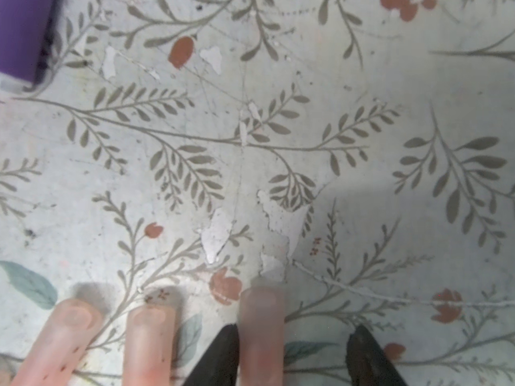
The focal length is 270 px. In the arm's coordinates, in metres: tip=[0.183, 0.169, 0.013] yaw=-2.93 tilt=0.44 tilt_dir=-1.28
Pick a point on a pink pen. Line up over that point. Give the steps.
Pink pen: at (262, 300)
Going straight down, the gripper lands at: (292, 333)
Error right in the picture ≈ -0.009 m
Error up in the picture ≈ 0.013 m
Picture right, in the arm's axes = (cos(yaw), sin(yaw)) = (cos(-2.93), sin(-2.93)) = (-0.978, -0.210)
Picture up, in the arm's axes = (-sin(yaw), cos(yaw)) = (0.210, -0.978)
Move = error right · picture right + error up · picture up = -0.009 · (-0.978, -0.210) + 0.013 · (0.210, -0.978) = (0.012, -0.011) m
Target = tip + move = (0.183, 0.169) + (0.012, -0.011) = (0.195, 0.158) m
Length of the move = √(0.012² + (-0.011)²) = 0.016 m
Lined up already (within 0.02 m)? 0.016 < 0.02, so yes
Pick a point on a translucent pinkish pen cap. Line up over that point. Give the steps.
Translucent pinkish pen cap: at (75, 320)
Going straight down, the gripper lands at: (292, 333)
Error right in the picture ≈ -0.074 m
Error up in the picture ≈ 0.008 m
Picture right, in the arm's axes = (cos(yaw), sin(yaw)) = (cos(-2.93), sin(-2.93)) = (-0.978, -0.210)
Picture up, in the arm's axes = (-sin(yaw), cos(yaw)) = (0.210, -0.978)
Move = error right · picture right + error up · picture up = -0.074 · (-0.978, -0.210) + 0.008 · (0.210, -0.978) = (0.074, 0.008) m
Target = tip + move = (0.183, 0.169) + (0.074, 0.008) = (0.257, 0.177) m
Length of the move = √(0.074² + 0.008²) = 0.074 m
Lined up already (within 0.02 m)? 0.074 ≥ 0.02, so no
